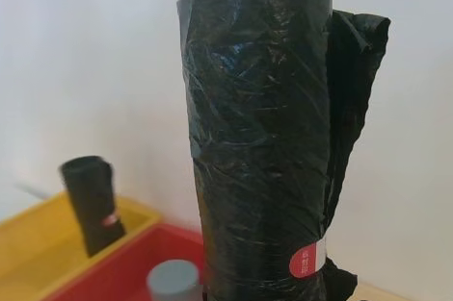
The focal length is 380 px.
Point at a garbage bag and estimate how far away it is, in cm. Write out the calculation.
Pixel: (86, 174)
Edges: (81, 157), (110, 244)
Size in pixels = √((110 − 81)² + (244 − 157)²) = 92 px
Actual size ≈ 10.6 cm
Depth = focal length × actual size / size in pixels = 380 × 10.6 / 92 = 43.8 cm
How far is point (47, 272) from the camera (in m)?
0.499
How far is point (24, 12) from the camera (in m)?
0.493
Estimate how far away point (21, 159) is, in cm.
68.8
